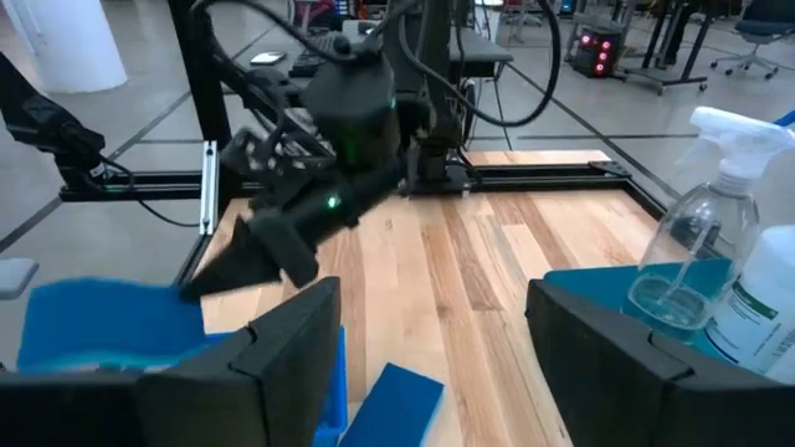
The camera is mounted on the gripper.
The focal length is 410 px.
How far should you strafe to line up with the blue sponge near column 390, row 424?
It comes to 1.7 centimetres to the left.
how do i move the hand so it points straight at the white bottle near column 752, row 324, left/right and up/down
32.3 centimetres to the right and 16.6 centimetres down should do it.
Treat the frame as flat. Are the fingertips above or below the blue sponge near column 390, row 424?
The fingertips appear above the blue sponge near column 390, row 424 in the frame.
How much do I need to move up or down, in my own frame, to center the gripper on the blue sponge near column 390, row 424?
Move 24.7 centimetres down.
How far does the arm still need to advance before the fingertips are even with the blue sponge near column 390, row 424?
Approx. 18.7 centimetres.
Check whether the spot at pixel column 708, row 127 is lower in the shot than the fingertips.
No.
